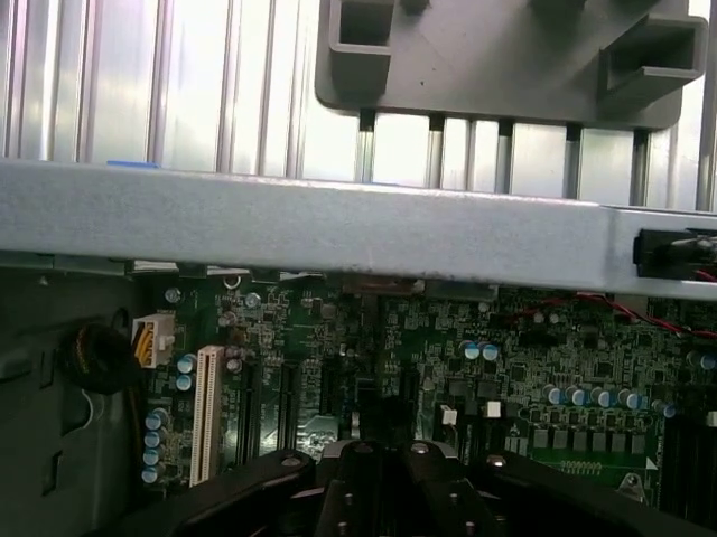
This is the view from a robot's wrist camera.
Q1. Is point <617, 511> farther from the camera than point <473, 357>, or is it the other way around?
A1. point <473, 357>

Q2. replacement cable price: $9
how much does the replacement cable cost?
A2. it's $9

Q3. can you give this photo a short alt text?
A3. robot gripper over an open computer case

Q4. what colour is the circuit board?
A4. the circuit board is green.

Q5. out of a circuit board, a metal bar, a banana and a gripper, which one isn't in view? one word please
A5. banana

